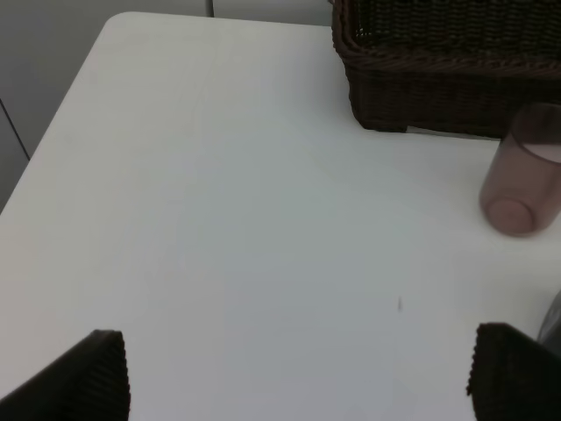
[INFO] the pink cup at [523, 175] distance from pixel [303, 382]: 0.22 m.
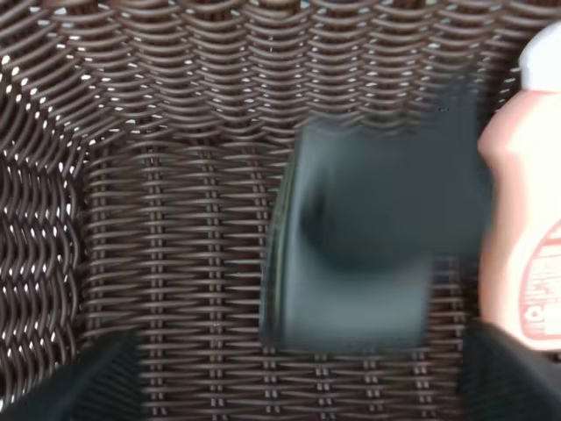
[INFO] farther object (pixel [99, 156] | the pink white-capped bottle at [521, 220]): Pixel [99, 156].
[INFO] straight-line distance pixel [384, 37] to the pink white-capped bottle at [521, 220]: 0.08 m.
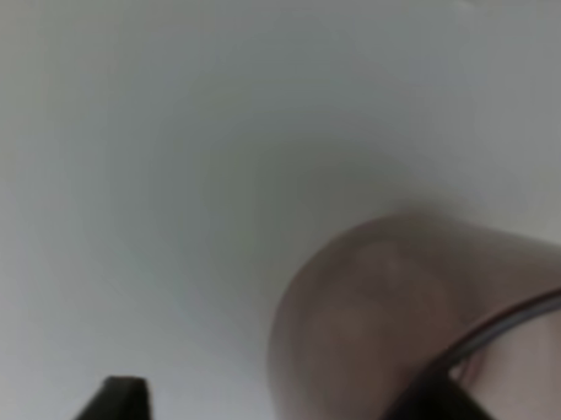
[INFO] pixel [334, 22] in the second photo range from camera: 0.17 m.
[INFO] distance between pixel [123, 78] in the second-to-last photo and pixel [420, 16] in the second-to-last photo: 0.11 m.
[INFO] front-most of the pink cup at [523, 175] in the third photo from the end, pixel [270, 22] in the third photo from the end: The pink cup at [523, 175] in the third photo from the end.
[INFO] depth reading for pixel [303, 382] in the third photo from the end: 0.38 m.
